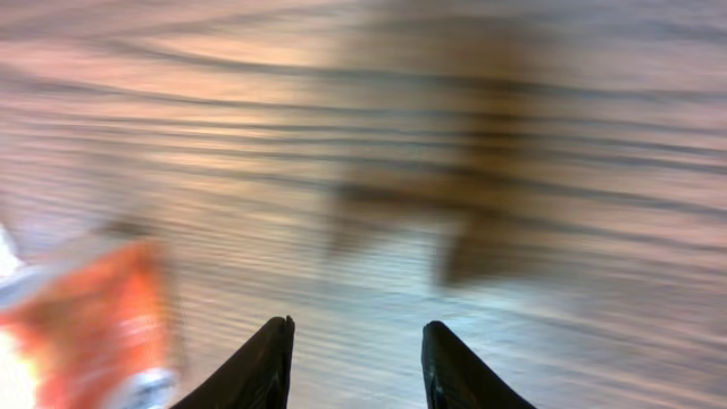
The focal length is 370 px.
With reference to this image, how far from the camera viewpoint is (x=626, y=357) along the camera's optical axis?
0.328 ft

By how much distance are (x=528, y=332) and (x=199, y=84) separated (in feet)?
0.388

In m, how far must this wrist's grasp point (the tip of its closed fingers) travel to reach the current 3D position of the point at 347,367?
0.041

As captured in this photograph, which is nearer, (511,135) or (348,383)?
(511,135)

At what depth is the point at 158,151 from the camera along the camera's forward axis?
0.118 m

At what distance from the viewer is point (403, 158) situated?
97 mm

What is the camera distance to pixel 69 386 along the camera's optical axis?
106mm

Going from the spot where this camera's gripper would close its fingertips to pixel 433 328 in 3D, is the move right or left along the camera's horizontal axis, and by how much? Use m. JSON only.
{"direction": "right", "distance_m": 0.017}

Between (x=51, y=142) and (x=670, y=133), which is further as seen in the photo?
(x=51, y=142)

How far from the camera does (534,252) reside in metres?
0.097

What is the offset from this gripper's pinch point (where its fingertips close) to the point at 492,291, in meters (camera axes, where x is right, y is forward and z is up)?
(0.037, 0.009, 0.010)

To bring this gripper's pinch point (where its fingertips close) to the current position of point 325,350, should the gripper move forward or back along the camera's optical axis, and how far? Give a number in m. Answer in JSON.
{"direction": "forward", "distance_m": 0.034}

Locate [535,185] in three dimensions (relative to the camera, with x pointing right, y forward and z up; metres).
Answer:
(0.043, 0.091, 0.004)

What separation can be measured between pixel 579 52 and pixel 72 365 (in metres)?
0.156

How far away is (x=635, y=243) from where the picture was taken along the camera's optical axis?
0.089 metres

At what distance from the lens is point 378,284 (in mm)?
113

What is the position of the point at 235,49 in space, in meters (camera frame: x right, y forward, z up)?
(-0.034, 0.099, 0.041)

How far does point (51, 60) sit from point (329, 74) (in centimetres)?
9.4

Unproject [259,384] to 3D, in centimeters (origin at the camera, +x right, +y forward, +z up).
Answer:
(-1.9, 7.0, -3.5)

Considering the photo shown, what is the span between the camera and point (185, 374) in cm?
15.5

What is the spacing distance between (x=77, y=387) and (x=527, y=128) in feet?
0.475

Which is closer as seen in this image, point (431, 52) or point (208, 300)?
point (431, 52)

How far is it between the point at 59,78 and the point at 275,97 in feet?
0.253

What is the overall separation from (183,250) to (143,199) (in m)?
0.022

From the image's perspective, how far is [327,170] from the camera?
0.342 ft
